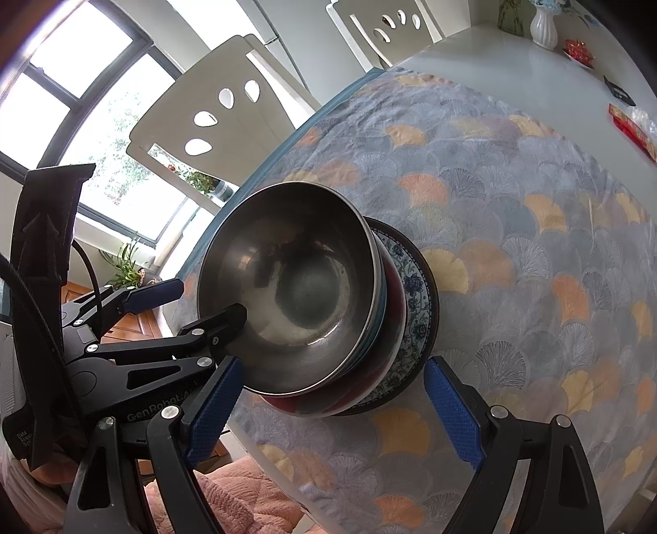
Which sits in front relative to the camera, the spot at (387, 82) or the spot at (409, 466)?
A) the spot at (409, 466)
B) the spot at (387, 82)

A

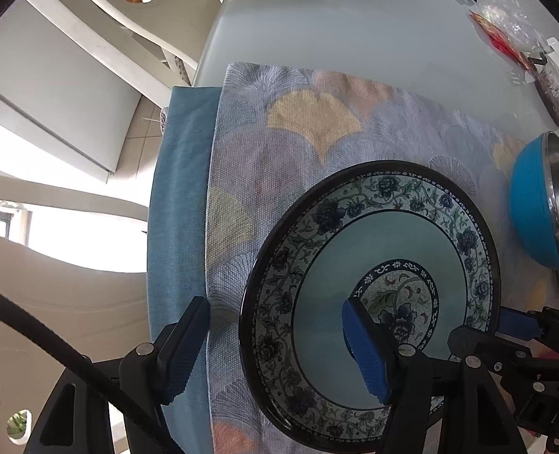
Which sits in front relative to the camera, the spot at (152, 370) or the spot at (353, 80)?
A) the spot at (152, 370)
B) the spot at (353, 80)

A

